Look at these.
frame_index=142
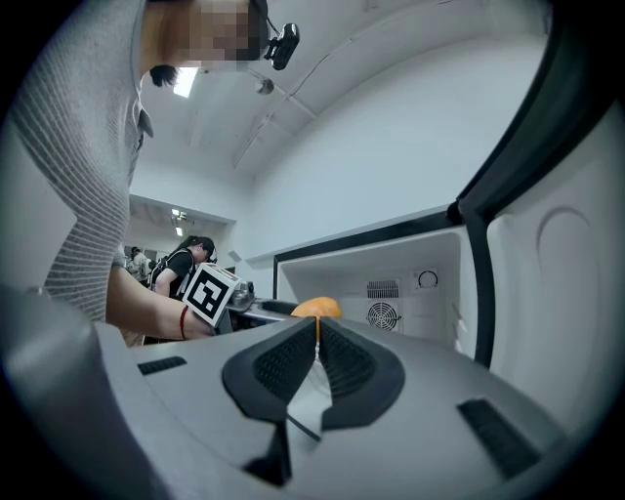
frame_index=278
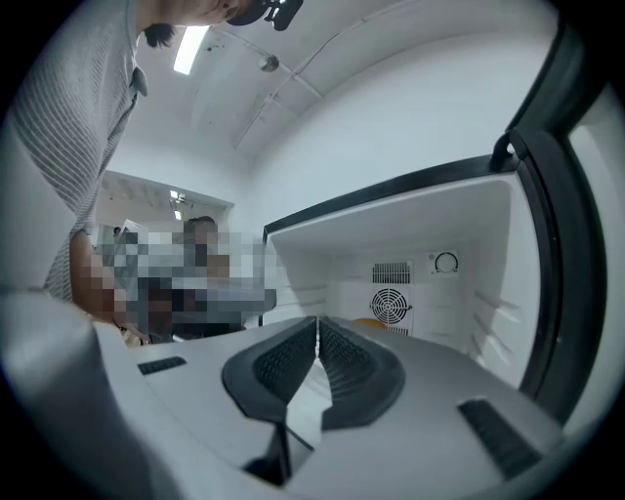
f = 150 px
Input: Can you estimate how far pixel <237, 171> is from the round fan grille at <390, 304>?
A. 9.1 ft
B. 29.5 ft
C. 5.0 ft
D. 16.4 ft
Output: A. 9.1 ft
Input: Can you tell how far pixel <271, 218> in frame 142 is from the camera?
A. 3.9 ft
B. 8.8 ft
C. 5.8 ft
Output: C. 5.8 ft
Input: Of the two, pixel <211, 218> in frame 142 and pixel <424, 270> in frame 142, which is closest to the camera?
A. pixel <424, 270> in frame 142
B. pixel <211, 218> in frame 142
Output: A. pixel <424, 270> in frame 142
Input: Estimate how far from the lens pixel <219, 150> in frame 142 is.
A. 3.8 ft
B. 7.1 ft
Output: B. 7.1 ft
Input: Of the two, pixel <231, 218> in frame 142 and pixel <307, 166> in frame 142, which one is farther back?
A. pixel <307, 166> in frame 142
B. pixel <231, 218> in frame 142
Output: B. pixel <231, 218> in frame 142
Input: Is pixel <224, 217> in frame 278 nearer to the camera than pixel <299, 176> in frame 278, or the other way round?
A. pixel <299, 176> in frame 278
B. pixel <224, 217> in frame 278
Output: A. pixel <299, 176> in frame 278
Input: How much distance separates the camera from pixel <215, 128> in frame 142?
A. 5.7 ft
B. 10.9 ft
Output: A. 5.7 ft
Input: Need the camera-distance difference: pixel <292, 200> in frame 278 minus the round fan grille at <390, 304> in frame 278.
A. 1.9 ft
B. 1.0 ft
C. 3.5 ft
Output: C. 3.5 ft
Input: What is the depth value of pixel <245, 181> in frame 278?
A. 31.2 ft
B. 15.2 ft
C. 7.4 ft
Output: C. 7.4 ft
